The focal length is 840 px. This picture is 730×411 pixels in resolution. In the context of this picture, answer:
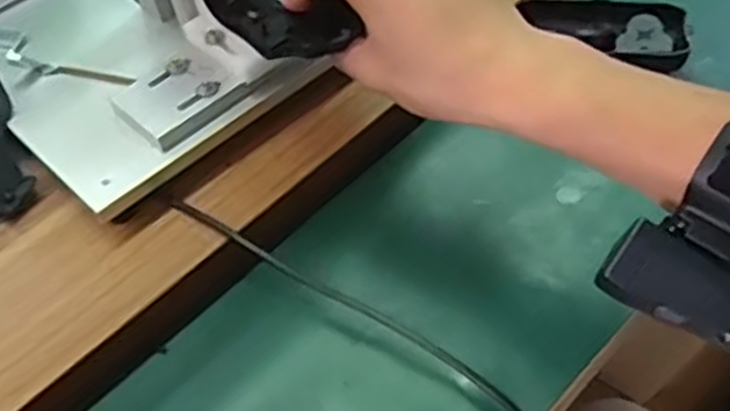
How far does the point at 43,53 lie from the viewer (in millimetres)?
535

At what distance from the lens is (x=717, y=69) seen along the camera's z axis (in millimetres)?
575

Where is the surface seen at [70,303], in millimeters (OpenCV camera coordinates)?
(-152, 51, 439)

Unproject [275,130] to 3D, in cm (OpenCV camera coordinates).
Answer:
(-5.3, -4.5, 49.9)

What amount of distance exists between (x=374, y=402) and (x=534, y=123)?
15.7cm

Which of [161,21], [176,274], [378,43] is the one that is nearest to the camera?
[378,43]

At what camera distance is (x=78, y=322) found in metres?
0.431

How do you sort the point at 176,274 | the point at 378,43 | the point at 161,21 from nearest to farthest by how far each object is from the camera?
the point at 378,43 → the point at 176,274 → the point at 161,21

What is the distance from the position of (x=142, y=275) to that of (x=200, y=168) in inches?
2.89

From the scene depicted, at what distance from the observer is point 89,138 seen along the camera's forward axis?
1.561ft

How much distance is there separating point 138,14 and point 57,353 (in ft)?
0.773

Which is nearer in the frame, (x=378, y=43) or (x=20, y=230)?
(x=378, y=43)

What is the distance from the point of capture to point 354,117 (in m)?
0.497

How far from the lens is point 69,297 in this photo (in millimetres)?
441

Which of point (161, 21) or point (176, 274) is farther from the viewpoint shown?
point (161, 21)

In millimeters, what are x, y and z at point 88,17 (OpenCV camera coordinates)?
(-181, -123, 556)

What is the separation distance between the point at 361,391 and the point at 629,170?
0.168 metres

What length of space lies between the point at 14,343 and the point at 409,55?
243mm

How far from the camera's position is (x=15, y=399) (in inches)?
16.14

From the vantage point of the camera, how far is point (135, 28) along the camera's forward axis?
1.781 feet

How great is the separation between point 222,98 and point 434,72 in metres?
0.145

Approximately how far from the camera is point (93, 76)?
511 mm
